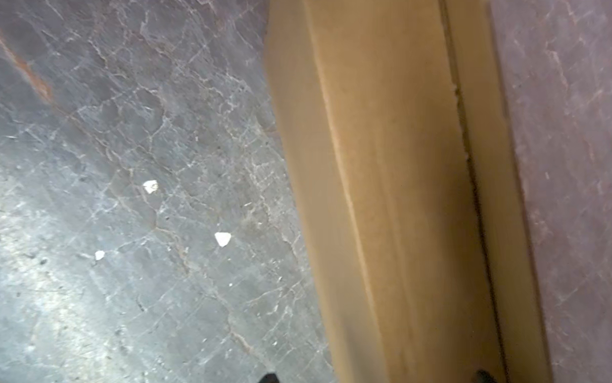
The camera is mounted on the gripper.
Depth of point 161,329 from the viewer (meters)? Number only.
0.220
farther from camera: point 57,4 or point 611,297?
point 611,297
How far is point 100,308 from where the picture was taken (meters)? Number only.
0.215
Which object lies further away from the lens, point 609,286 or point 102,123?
point 609,286
